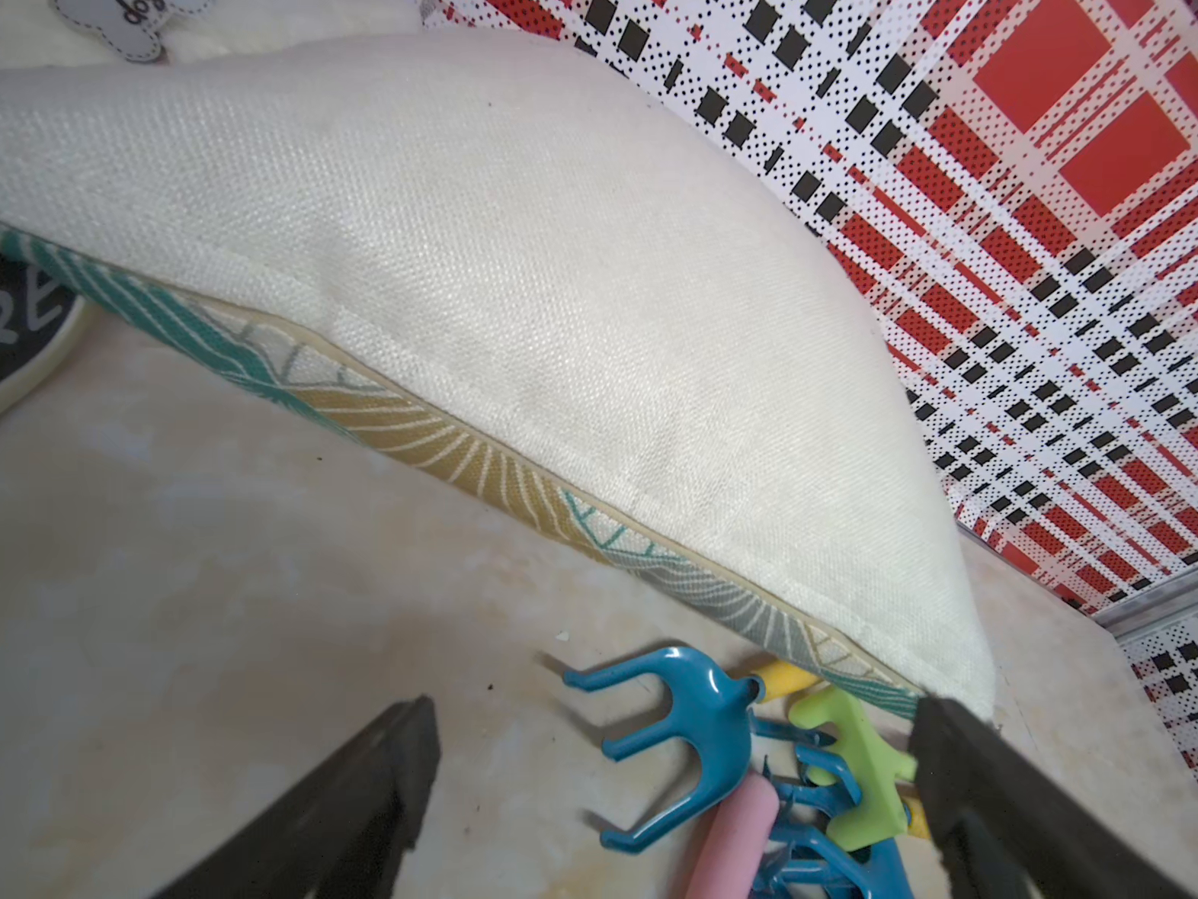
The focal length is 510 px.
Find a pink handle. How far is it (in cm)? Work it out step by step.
Pixel: (731, 852)
Opposite edges: (710, 831), (763, 850)
Apparent span = √((763 − 710)² + (850 − 831)²) = 56 px
True span ≈ 2.5 cm
Distance from the camera = focal length × true span / apparent span = 510 × 2.5 / 56 = 22.8 cm
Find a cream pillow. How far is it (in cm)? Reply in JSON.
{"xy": [427, 229], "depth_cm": 15.9}
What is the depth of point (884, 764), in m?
0.283
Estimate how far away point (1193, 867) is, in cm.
48.2
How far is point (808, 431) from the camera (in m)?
0.215
